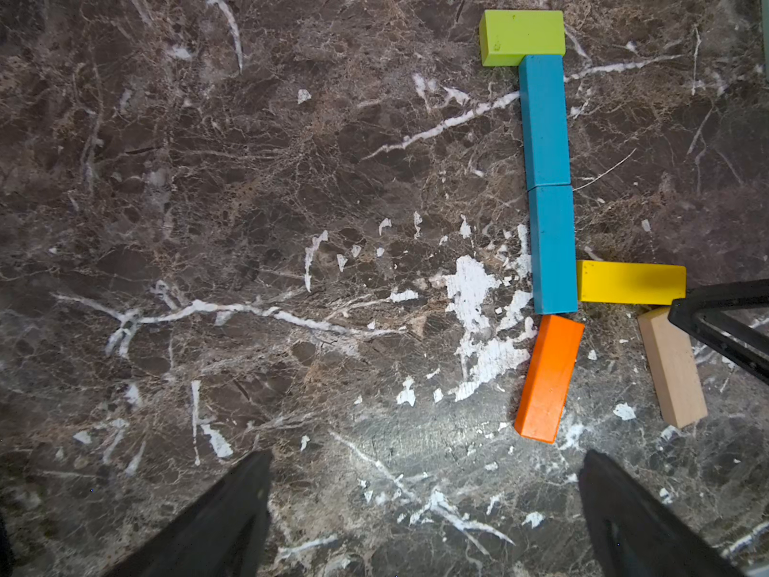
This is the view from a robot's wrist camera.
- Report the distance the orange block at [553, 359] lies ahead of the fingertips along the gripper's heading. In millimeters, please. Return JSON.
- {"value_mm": 137}
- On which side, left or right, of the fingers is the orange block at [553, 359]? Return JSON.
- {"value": "right"}
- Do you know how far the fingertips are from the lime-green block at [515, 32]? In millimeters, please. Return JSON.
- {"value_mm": 272}
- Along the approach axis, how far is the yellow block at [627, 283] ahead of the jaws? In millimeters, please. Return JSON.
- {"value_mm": 164}
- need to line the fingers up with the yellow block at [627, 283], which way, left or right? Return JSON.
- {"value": "right"}
